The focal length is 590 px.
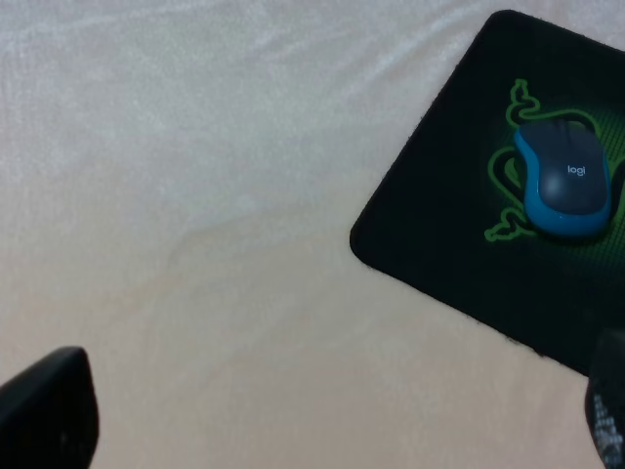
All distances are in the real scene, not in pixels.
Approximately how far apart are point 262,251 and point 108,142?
0.475 ft

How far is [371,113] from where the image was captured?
0.45 metres

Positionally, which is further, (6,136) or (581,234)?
(6,136)

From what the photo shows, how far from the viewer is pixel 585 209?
14.55 inches

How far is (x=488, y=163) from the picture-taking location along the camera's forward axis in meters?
0.42

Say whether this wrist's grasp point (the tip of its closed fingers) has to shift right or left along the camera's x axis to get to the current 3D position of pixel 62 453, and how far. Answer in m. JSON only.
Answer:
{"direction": "left", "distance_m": 0.049}

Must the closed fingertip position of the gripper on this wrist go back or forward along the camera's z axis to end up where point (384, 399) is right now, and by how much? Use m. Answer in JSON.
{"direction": "forward", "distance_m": 0.215}

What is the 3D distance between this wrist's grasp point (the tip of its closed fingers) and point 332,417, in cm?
22.1

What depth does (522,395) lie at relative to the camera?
0.34 m

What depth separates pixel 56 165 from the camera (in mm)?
418

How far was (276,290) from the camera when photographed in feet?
1.22

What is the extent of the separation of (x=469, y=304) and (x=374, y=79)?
0.20 m

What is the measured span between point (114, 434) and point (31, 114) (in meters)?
0.25

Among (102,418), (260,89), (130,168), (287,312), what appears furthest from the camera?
(260,89)

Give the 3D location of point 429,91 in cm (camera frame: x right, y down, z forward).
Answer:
(8.6, -11.3, 45.9)

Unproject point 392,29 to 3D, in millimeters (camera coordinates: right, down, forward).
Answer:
(62, -172, 493)

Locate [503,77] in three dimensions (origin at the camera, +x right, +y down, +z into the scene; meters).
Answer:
(0.144, -0.124, 0.463)

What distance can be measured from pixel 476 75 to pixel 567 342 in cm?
21.9

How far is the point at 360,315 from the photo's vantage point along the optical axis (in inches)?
14.34

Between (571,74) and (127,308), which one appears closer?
(127,308)

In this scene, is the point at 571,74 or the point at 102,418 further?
the point at 571,74

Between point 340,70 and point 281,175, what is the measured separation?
111mm

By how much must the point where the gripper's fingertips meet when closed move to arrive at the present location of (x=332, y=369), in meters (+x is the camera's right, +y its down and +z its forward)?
(0.005, 0.047, 0.223)

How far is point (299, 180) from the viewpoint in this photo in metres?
0.41

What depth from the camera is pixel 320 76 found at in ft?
1.53

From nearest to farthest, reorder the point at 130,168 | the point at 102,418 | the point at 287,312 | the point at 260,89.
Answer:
the point at 102,418
the point at 287,312
the point at 130,168
the point at 260,89

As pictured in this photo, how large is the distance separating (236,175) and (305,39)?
0.14 meters
